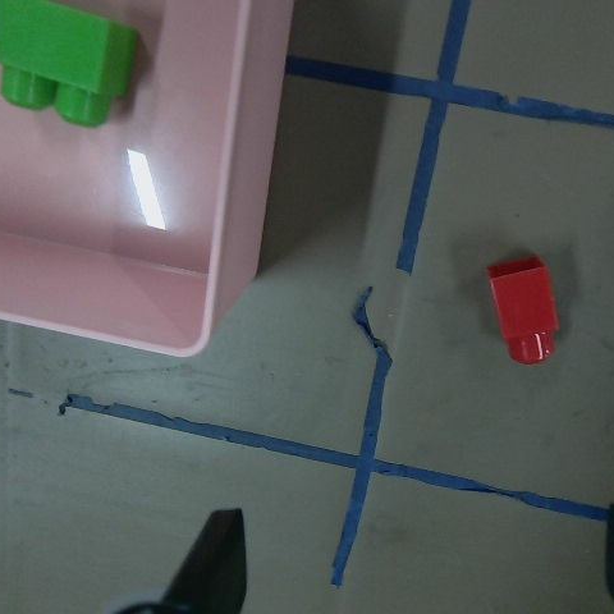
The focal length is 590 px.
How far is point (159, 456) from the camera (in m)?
0.41
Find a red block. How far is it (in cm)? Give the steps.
Position in the image: (522, 287)
Edge pixels: (499, 317), (554, 305)
Size in the image = sqrt((554 - 499)^2 + (317 - 305)^2) = 56 px
Actual size ≈ 3.0 cm
Depth = focal length * actual size / size in the image = 590 * 3.0 / 56 = 31.6 cm
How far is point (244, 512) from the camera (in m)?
0.42
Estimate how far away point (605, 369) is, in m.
0.36
